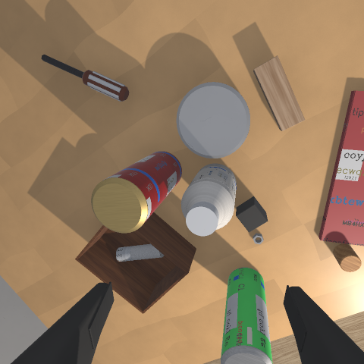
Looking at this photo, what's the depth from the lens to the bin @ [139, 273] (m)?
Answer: 0.403 meters
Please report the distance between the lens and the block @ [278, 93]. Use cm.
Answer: 26.3 centimeters
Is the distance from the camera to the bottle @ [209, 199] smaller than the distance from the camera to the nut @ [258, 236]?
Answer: yes
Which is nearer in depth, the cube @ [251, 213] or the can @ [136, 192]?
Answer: the can
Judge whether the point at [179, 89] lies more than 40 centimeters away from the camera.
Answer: no
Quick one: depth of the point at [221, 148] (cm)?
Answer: 28.3 centimeters
